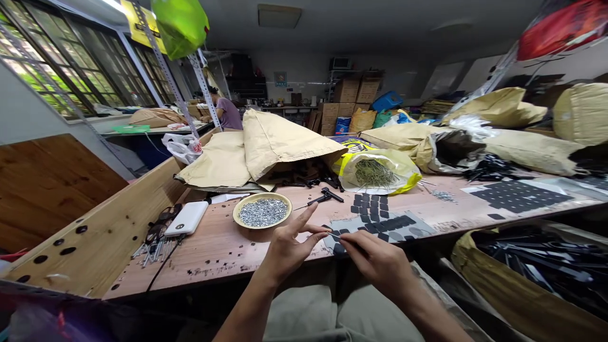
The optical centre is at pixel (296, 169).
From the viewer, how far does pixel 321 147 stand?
64.9cm

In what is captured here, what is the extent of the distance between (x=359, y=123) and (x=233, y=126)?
196.4 cm

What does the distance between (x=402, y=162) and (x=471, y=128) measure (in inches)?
28.28

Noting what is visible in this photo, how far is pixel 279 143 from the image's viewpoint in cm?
82.4

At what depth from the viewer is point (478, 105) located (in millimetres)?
1101

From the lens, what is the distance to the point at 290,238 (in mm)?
235

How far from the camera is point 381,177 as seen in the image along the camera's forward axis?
0.711 m

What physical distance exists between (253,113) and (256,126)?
0.142 metres

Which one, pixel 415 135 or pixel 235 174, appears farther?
pixel 415 135

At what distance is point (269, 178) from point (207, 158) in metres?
0.296

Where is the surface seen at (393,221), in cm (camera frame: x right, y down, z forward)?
(30.4, 21.8, 46.8)

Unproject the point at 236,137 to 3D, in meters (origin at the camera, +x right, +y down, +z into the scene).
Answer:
(-0.360, -0.248, 0.886)

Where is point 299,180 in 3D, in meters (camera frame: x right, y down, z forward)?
(0.014, 0.067, 0.688)

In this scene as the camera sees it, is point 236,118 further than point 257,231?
Yes

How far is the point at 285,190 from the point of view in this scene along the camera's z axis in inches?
24.64

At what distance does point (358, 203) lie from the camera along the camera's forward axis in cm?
54.9

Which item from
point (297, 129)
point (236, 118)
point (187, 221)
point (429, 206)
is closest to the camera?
point (187, 221)

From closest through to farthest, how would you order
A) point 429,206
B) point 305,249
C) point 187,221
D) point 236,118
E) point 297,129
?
point 305,249 < point 187,221 < point 429,206 < point 297,129 < point 236,118

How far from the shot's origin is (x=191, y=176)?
54.4 centimetres

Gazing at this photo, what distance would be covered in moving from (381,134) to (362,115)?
1.858 metres

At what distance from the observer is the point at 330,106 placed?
2487 mm

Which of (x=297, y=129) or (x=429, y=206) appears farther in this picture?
(x=297, y=129)

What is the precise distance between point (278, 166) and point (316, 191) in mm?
279
